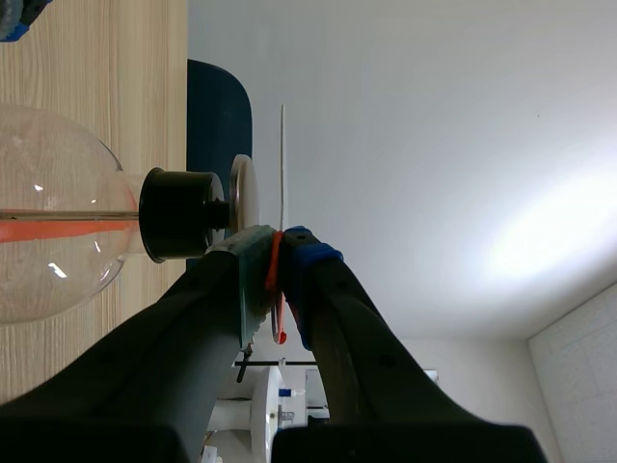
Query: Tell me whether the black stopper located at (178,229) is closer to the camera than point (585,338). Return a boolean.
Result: true
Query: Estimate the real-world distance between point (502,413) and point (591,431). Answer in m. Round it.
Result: roughly 0.47m
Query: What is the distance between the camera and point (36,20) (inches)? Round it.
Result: roughly 10in
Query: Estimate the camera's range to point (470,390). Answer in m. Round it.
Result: roughly 2.47m
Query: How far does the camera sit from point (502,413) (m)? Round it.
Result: roughly 2.38m
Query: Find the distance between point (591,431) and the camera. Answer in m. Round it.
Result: roughly 2.03m
